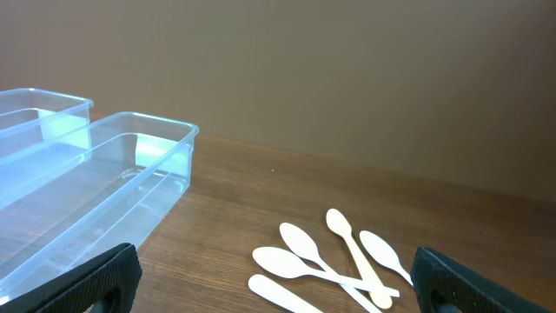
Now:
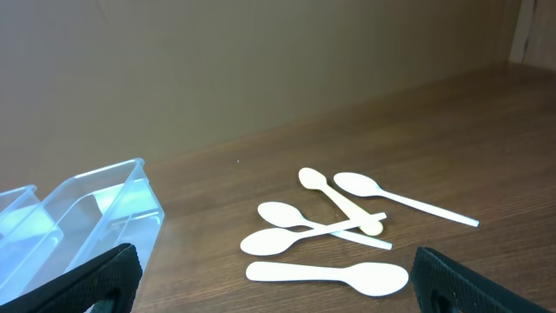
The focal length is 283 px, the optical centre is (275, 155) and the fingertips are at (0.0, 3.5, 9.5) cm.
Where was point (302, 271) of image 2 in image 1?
[303, 307]
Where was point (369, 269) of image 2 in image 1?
out of view
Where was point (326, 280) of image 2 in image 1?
out of view
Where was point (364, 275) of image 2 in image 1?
out of view
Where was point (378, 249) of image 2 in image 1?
out of view
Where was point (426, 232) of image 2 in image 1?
out of view
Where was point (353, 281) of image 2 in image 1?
out of view
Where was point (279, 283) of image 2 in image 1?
[276, 306]
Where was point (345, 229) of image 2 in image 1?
[355, 287]
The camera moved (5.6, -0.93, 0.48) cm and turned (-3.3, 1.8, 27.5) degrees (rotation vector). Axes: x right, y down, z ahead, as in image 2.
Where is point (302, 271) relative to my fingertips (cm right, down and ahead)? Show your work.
In image 1: (303, 307)
Lens distortion: small
Without the rotation = (303, 307) rotated by (3.3, -1.8, -27.5) degrees = (355, 260)
Disparity in x = 355 - 302 = 53 px
Pixels from centre = 355 - 275 = 80 px
Depth = (focal length * move right - pixels from centre * move ahead) / disparity = (283 * 5.6 - 80 * 0.48) / 53 = (1584.8 - 38.4) / 53 = 1546.4 / 53 = 29.2 cm
Right of the camera = (x - centre x) * depth / focal length = (302 - 275) * 29.2 / 283 = 2.8 cm
Down from the camera = (y - centre y) * depth / focal length = (271 - 155) * 29.2 / 283 = 12.0 cm
Offset = (right, down, depth) - fingertips = (2.8, 12.0, 29.2) - (0.0, 3.5, 9.5) = (2.8, 8.5, 19.7) cm
Between the fingers? no
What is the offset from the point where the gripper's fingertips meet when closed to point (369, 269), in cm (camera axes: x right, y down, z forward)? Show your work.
In image 1: out of view, so can't triangulate
Depth ≈ 27.3 cm
Right of the camera ≈ 9.2 cm
Down from the camera ≈ 11.1 cm
Offset = (right, down, depth) - fingertips = (9.2, 11.1, 27.3) - (0.0, 3.5, 9.5) = (9.2, 7.6, 17.8) cm
Between the fingers? no
